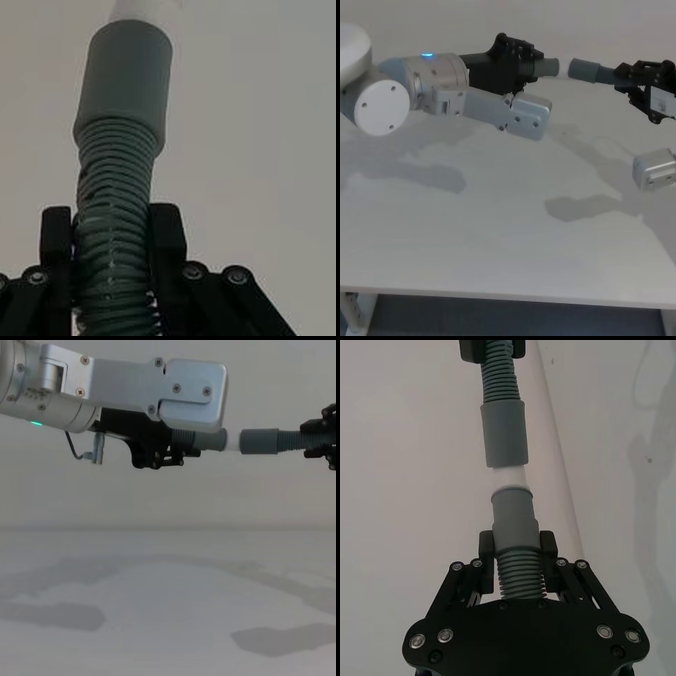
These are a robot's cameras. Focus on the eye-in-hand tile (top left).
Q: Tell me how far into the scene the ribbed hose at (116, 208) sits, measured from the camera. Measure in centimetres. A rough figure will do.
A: I'd say 16 cm.
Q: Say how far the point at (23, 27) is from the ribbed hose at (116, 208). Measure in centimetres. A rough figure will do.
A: Estimated: 31 cm.
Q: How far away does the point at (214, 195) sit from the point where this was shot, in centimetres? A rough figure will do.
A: Roughly 46 cm.
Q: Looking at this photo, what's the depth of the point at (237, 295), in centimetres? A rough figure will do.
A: It's 15 cm away.
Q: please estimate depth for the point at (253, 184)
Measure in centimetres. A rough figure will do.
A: 46 cm, roughly.
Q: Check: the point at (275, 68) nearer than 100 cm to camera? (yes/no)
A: yes
